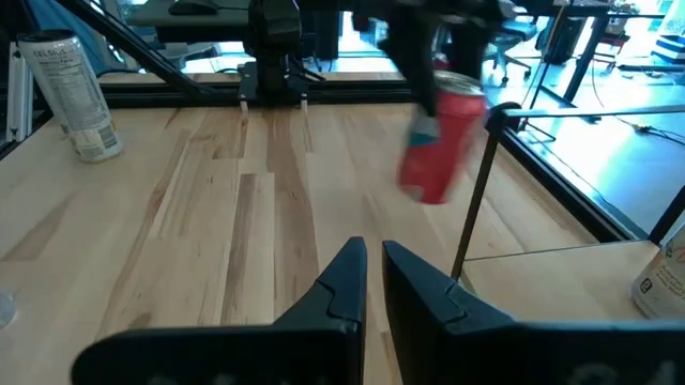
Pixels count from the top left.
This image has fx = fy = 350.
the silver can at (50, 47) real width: 6.0 cm
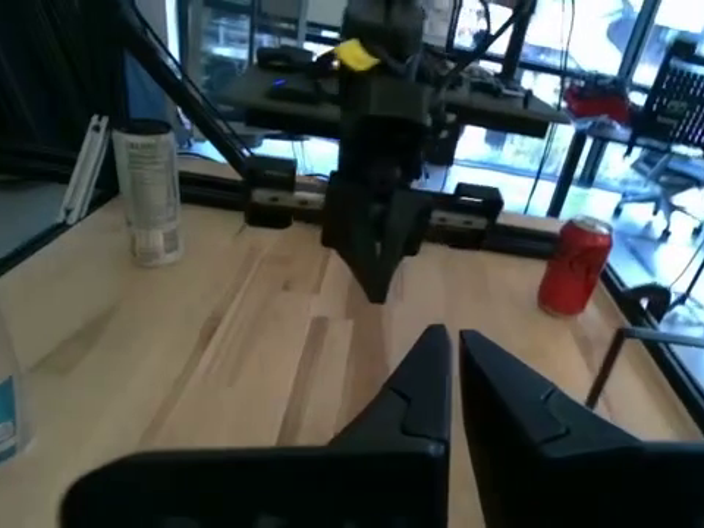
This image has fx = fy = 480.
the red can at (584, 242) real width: 5.8 cm
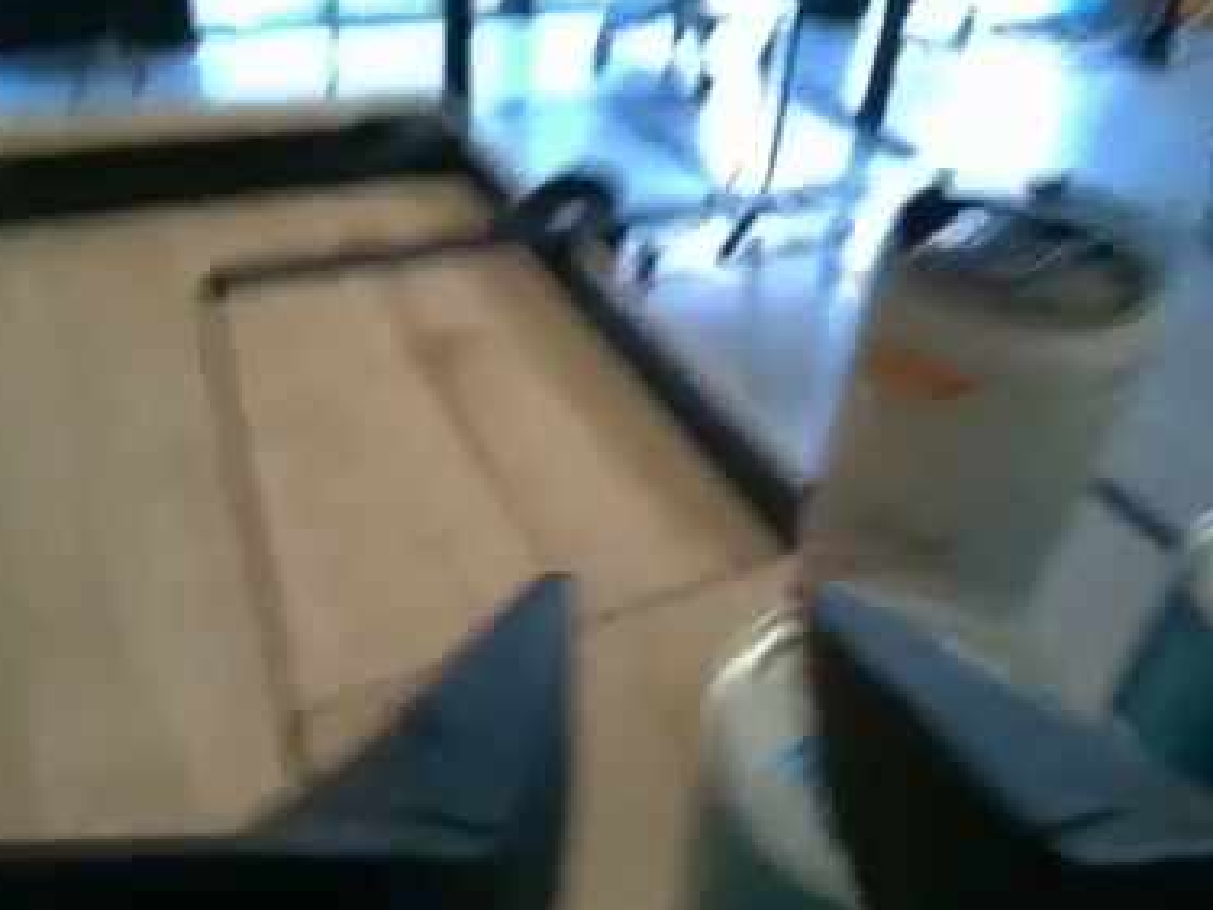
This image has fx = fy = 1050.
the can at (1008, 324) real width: 4.9 cm
